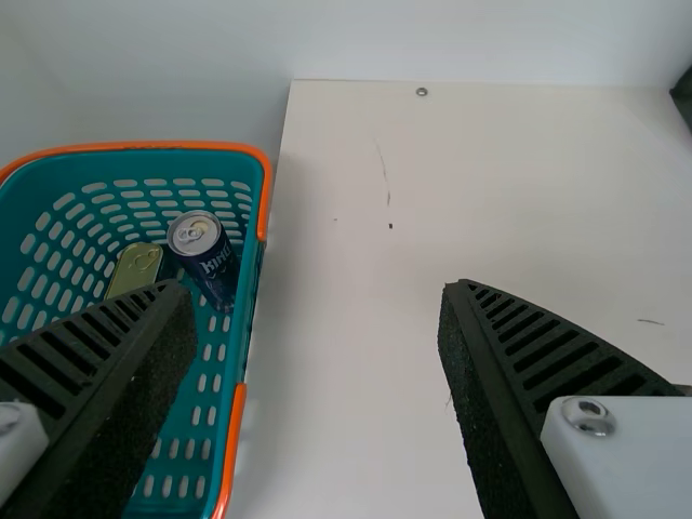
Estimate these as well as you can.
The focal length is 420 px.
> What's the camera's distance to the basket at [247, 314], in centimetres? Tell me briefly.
Measured from the camera, the basket at [247, 314] is 34.2 centimetres away.
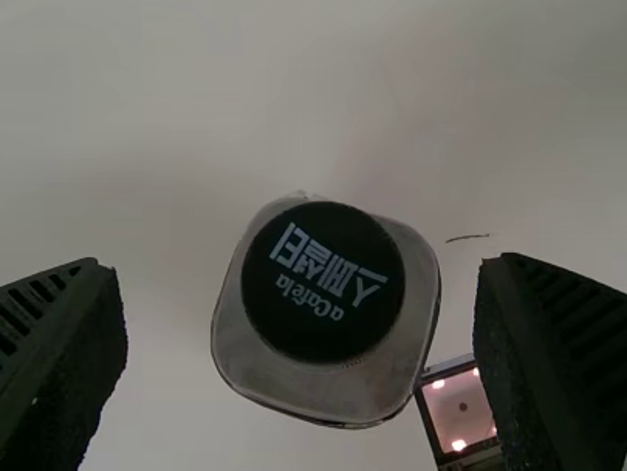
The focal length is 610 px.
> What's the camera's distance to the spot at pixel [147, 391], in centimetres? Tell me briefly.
Measured from the camera, the spot at pixel [147, 391] is 29.9 centimetres away.
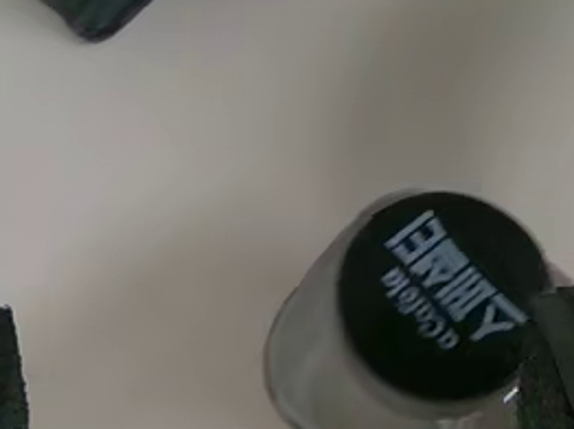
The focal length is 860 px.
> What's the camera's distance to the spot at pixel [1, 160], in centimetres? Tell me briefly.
Measured from the camera, the spot at pixel [1, 160] is 34.7 centimetres away.
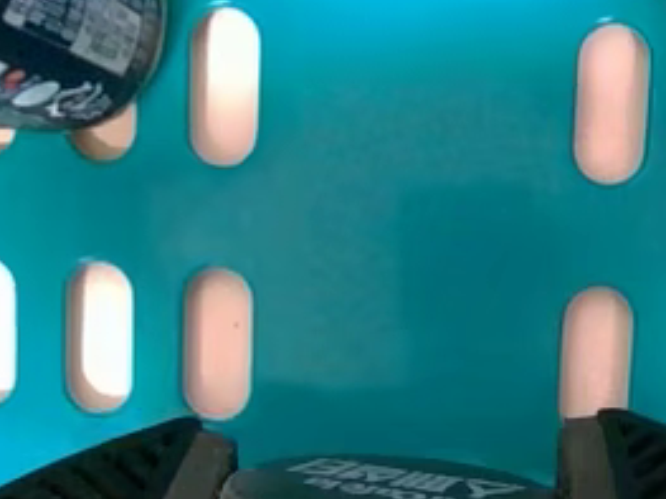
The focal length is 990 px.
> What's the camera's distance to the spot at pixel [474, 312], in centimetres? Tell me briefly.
Measured from the camera, the spot at pixel [474, 312] is 14.6 centimetres away.
